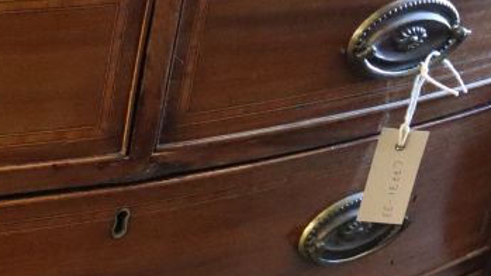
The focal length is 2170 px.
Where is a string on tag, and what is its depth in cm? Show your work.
Position in the image: (417, 93)
Edges: (394, 147), (449, 61)
Size in pixels = √((449 - 394)² + (147 - 61)²) = 102 px
Physical size ≈ 8.0 cm
Distance = focal length · physical size / size in pixels = 2170 · 8.0 / 102 = 170.2 cm
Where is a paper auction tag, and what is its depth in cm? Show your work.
Position in the image: (391, 176)
Edges: (376, 221), (408, 131)
Size in pixels = √((408 - 376)² + (221 - 131)²) = 96 px
Physical size ≈ 7.6 cm
Distance = focal length · physical size / size in pixels = 2170 · 7.6 / 96 = 171.8 cm
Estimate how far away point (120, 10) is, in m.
1.521
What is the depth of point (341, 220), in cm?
174.5
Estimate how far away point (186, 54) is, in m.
1.563
